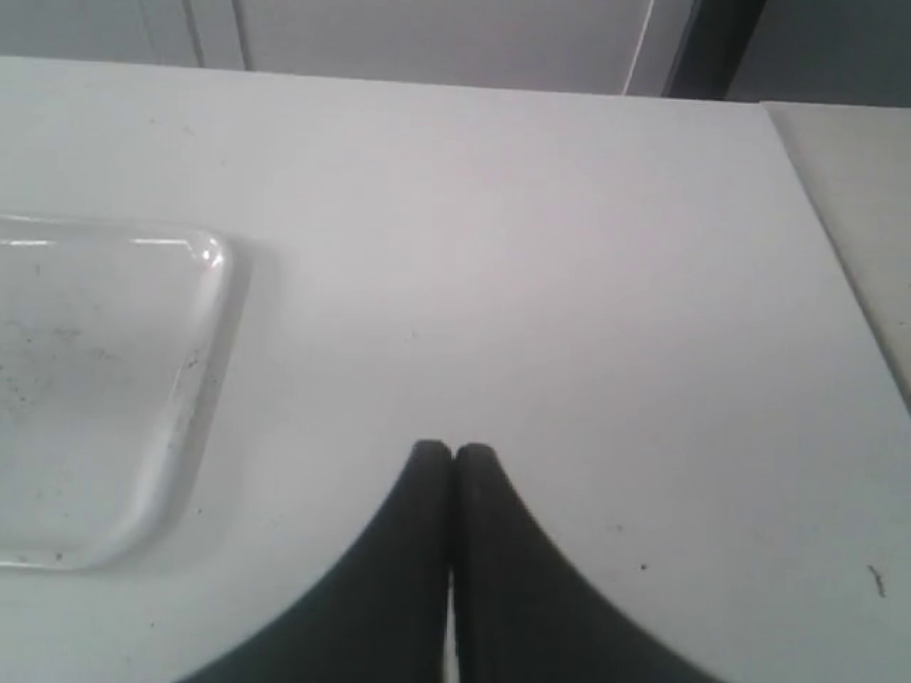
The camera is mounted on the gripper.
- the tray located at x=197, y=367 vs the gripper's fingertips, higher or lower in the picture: higher
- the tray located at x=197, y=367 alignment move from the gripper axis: 0.125 meters left, 0.078 meters down
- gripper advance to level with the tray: 0.220 meters
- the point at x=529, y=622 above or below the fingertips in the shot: below
